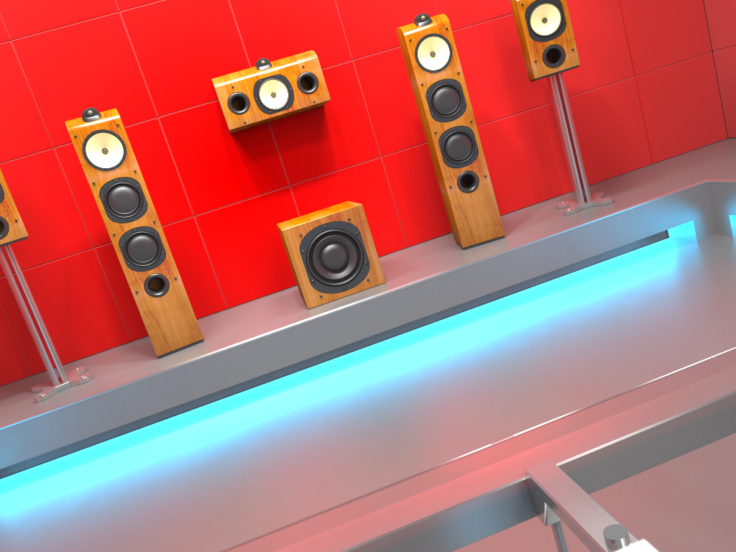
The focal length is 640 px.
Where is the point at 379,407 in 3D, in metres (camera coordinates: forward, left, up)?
(2.17, -0.04, -0.45)

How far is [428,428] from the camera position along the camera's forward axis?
1.92 meters

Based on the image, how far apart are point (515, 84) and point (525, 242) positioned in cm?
112

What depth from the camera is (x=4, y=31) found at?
2886 millimetres

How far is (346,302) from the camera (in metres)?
2.65

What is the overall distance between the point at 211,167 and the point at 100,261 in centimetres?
71

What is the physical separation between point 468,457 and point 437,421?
1.63m

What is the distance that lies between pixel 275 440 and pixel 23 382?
1.60m

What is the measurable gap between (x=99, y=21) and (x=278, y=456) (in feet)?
7.24

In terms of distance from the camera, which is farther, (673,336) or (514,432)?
(673,336)

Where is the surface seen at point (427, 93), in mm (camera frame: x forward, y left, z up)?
(2790, -260, 801)

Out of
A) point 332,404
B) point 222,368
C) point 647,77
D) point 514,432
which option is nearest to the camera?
point 514,432

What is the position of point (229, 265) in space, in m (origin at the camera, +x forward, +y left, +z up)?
(3.24, 0.70, 0.05)

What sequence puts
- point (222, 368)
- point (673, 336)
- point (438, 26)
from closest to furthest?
point (673, 336)
point (222, 368)
point (438, 26)

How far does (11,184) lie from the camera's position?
9.80ft

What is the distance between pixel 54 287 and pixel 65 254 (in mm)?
168

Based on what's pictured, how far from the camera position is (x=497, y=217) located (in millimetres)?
2913

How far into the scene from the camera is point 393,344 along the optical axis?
2748 mm

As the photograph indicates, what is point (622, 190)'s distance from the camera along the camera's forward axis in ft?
10.4

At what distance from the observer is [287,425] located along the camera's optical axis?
7.40ft

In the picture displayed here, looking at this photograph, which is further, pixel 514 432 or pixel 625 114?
pixel 625 114

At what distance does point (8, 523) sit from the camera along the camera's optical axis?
7.09ft
